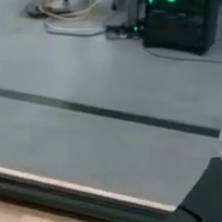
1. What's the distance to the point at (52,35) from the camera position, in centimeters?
310
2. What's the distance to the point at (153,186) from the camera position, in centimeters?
168
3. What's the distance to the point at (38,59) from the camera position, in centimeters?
276
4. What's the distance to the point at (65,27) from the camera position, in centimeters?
324
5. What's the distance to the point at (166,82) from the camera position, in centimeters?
246
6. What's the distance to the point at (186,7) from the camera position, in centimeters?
268
